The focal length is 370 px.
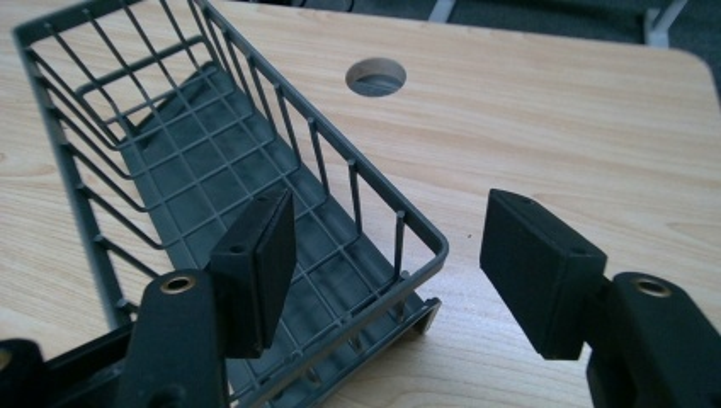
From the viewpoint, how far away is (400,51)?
12.42 inches

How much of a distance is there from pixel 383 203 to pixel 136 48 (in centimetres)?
29.3

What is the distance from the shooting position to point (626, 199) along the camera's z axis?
0.224 metres

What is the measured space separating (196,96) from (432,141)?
177 millimetres

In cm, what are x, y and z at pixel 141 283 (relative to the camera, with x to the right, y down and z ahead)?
(-12.9, 4.7, 21.9)

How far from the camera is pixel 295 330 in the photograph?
17.9 cm

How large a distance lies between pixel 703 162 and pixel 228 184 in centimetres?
30.3

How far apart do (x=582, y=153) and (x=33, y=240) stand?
36.8 cm

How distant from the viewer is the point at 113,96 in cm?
31.4

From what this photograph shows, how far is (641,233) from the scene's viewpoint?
0.211 meters

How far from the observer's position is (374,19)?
34.3cm

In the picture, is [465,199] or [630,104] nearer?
[465,199]

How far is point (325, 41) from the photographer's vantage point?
0.331 m

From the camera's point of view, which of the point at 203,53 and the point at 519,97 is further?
the point at 203,53

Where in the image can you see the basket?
(102, 255)

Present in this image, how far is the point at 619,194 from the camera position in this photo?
22.6 cm

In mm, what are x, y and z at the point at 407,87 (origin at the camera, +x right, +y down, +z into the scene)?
(38, -93, 291)

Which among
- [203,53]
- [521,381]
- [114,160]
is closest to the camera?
[521,381]
